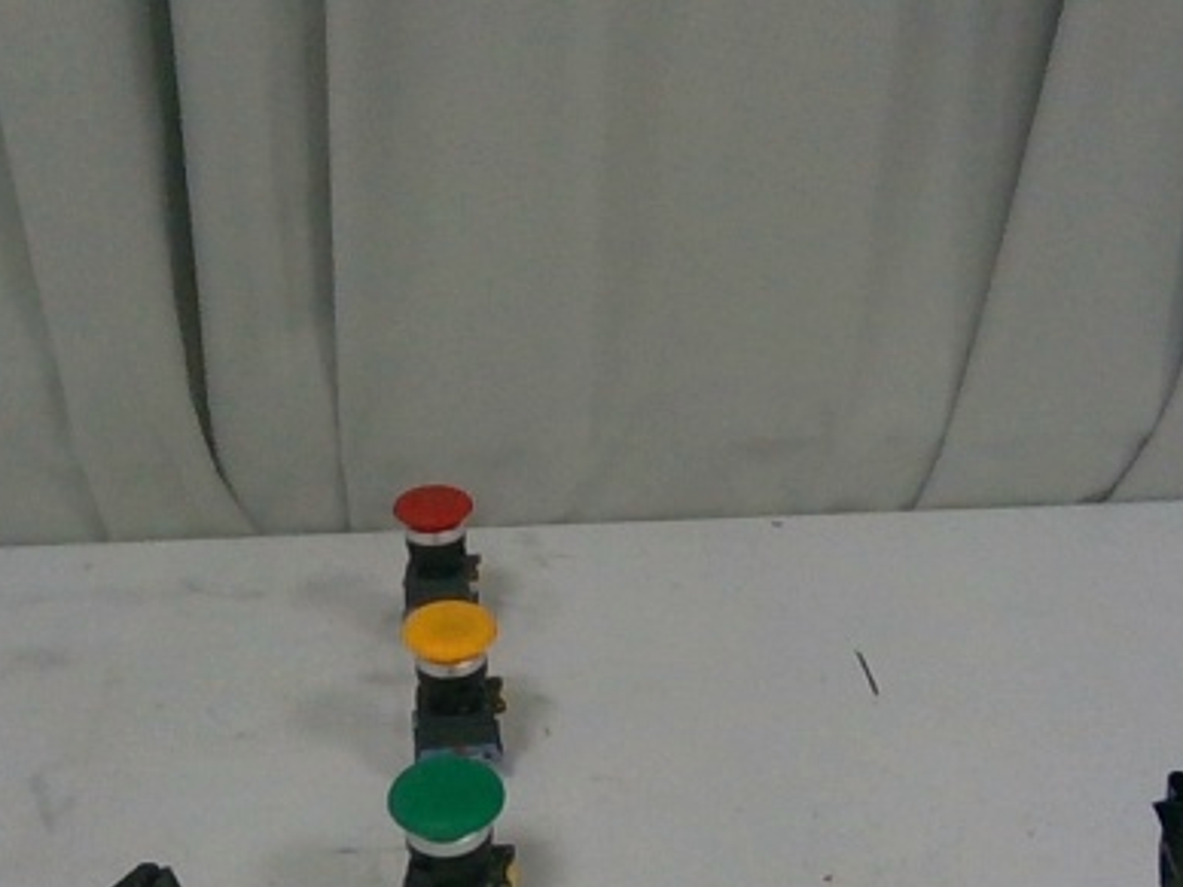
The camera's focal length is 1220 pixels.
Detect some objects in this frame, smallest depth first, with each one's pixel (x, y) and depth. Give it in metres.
- green push button: [443, 806], 0.392 m
- yellow push button: [440, 632], 0.485 m
- red push button: [425, 507], 0.582 m

